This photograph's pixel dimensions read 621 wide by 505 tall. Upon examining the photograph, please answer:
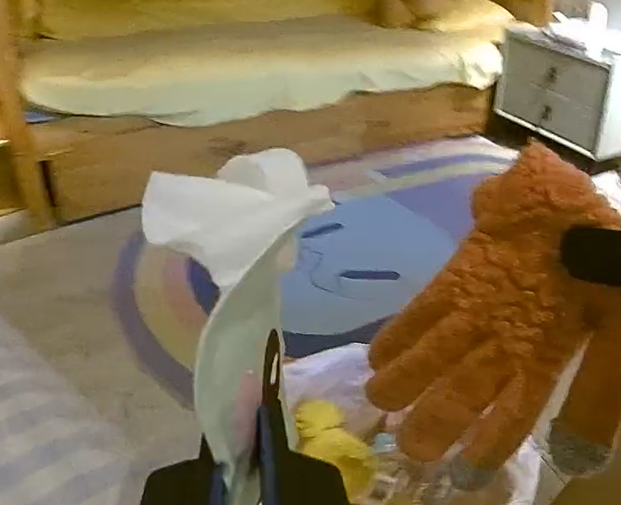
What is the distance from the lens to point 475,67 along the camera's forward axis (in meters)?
1.630

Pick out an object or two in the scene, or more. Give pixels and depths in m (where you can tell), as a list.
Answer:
- glove (495, 314): 0.183 m
- white-lined trash bag (411, 491)
- bunk bed (243, 52): 1.355 m
- pale green tissue pack (238, 339): 0.105 m

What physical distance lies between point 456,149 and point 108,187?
112.0 cm

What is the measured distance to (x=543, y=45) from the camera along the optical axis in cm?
148.7

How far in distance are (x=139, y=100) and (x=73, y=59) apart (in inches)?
10.02

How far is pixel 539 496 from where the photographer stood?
39.5cm

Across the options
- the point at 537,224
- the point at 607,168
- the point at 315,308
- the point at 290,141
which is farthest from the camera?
the point at 607,168

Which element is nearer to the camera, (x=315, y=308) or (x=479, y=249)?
(x=479, y=249)

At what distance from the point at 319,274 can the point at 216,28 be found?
1191mm

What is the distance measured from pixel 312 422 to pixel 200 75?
1007mm

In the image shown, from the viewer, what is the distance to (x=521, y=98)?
1632 millimetres

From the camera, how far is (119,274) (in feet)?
3.516

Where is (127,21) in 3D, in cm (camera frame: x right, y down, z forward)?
(-71.1, -96.2, 188.3)

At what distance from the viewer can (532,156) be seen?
17.9 cm

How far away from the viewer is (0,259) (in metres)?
1.118

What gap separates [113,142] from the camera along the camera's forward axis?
120.4 centimetres

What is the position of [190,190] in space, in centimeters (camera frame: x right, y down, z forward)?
(-2.5, -1.3, 10.5)

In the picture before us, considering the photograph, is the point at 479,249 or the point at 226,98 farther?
the point at 226,98
